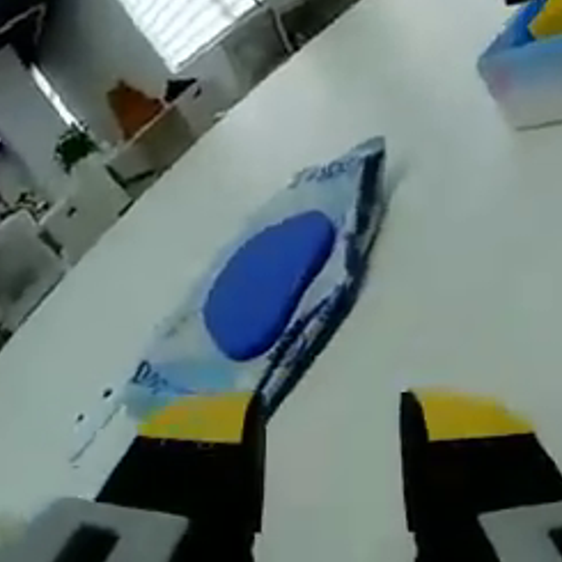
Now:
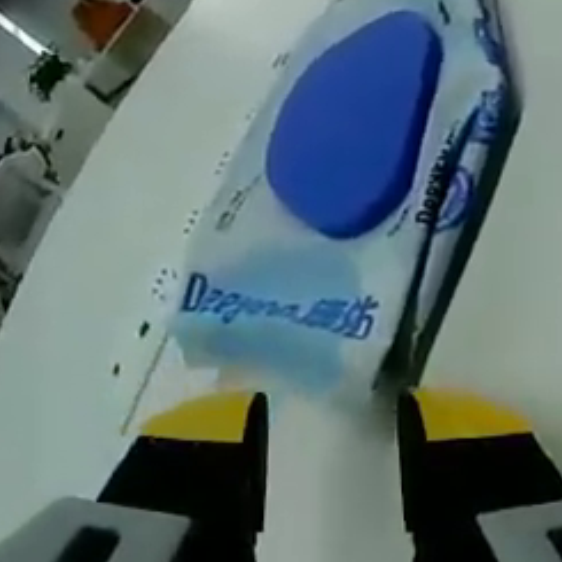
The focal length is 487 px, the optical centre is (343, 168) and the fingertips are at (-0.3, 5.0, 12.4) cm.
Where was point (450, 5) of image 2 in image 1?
[342, 216]
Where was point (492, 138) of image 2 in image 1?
[327, 318]
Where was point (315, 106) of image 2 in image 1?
[244, 270]
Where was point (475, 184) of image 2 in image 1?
[309, 343]
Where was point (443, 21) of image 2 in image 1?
[339, 225]
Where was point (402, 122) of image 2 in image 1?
[285, 295]
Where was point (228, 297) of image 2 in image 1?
[160, 379]
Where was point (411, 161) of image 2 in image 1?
[285, 321]
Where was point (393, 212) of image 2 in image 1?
[264, 350]
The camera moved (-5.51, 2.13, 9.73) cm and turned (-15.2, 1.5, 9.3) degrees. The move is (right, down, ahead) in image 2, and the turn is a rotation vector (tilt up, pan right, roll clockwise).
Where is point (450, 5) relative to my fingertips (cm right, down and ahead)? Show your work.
Same point in image 1: (342, 216)
Lens distortion: small
Corrected for the turn = (342, 216) rotated by (15.2, -1.5, -9.3) degrees = (326, 87)
Parallax in x = 326 - 450 = -124 px
Pixels from centre = 326 - 343 = -17 px
Depth = (focal length * move right - pixels from centre * move ahead) / parallax = (487 * (-5.51) - (-17) * 9.73) / (-124) = (-2683.37 - (-165.41)) / (-124) = -2517.96 / (-124) = 20.3 cm
Right of the camera: about 4.7 cm
Down from the camera: about -7.2 cm
Offset = (right, down, depth) - fingertips = (4.7, -7.2, 20.3) - (-0.3, 5.0, 12.4) = (5.0, -12.2, 7.9) cm
Between the fingers? no
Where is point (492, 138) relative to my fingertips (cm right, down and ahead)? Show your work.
Same point in image 1: (327, 318)
Lens distortion: small
Corrected for the turn = (327, 318) rotated by (15.2, -1.5, -9.3) degrees = (328, 186)
Parallax in x = 328 - 492 = -164 px
Pixels from centre = 328 - 343 = -15 px
Depth = (focal length * move right - pixels from centre * move ahead) / parallax = (487 * (-5.51) - (-15) * 9.73) / (-164) = (-2683.37 - (-145.95)) / (-164) = -2537.42 / (-164) = 15.5 cm
Right of the camera: about 4.9 cm
Down from the camera: about -1.0 cm
Offset = (right, down, depth) - fingertips = (4.9, -1.0, 15.5) - (-0.3, 5.0, 12.4) = (5.2, -6.0, 3.1) cm
Between the fingers? no
